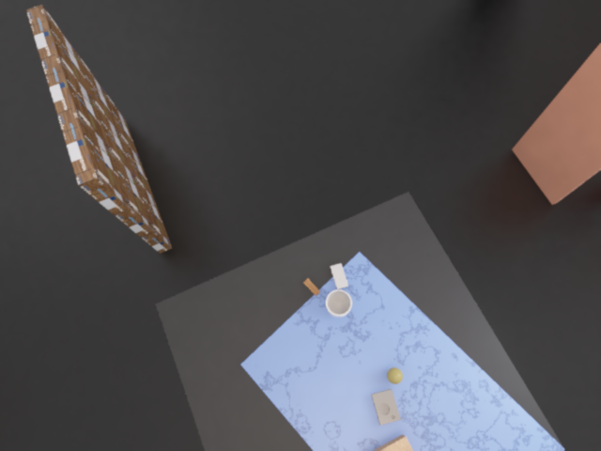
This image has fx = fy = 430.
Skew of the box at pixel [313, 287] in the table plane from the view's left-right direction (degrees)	48°
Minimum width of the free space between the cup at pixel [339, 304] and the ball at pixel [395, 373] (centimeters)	17 centimetres
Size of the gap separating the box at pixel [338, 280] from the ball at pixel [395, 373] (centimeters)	23 centimetres
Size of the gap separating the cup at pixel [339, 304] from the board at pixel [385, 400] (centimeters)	20 centimetres
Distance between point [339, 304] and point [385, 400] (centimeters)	26 centimetres
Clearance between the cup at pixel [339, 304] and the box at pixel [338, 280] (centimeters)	1 centimetre
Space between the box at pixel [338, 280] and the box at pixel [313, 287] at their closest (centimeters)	5 centimetres
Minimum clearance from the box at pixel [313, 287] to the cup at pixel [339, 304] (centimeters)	3 centimetres
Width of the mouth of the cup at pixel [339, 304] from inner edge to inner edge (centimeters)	6 centimetres
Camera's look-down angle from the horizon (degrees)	70°
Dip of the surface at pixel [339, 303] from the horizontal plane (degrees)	0°
